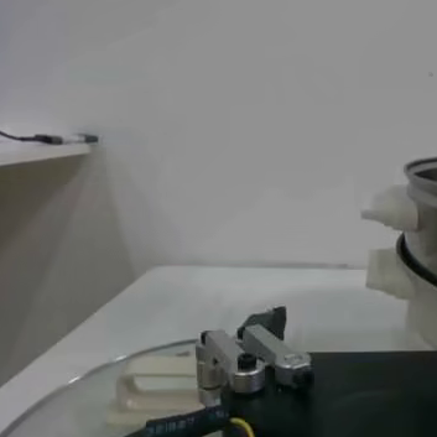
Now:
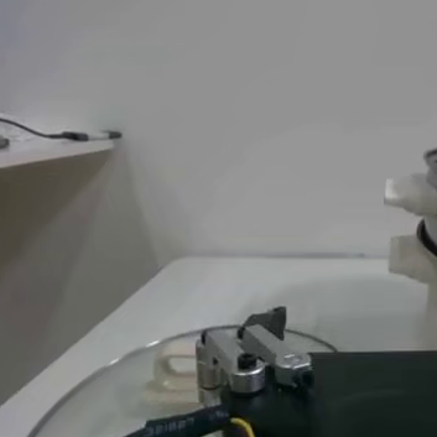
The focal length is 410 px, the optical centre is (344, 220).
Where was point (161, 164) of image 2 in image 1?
[139, 169]
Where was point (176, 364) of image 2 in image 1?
[141, 383]
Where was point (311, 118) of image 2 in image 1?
[294, 125]
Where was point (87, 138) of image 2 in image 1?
[61, 141]
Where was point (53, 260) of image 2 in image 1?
[24, 266]
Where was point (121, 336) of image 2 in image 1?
[89, 348]
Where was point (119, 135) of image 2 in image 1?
[96, 139]
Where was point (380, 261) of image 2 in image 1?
[362, 272]
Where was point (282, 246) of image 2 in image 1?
[263, 256]
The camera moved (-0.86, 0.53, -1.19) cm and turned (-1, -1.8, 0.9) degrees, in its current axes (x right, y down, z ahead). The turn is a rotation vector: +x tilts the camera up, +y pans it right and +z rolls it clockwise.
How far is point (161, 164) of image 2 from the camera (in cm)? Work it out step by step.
In image 1: (139, 169)
Lens distortion: small
Corrected for the turn = (139, 169) rotated by (1, 1.8, -0.9) degrees = (154, 166)
Disparity in x = 154 - 161 = -7 px, too small to triangulate
Depth by eye ≈ 72.6 cm
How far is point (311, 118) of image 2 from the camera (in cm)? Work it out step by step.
In image 1: (294, 125)
Lens distortion: small
Corrected for the turn = (294, 125) rotated by (1, 1.8, -0.9) degrees = (305, 118)
Disparity in x = 305 - 311 = -6 px, too small to triangulate
Depth by eye ≈ 68.9 cm
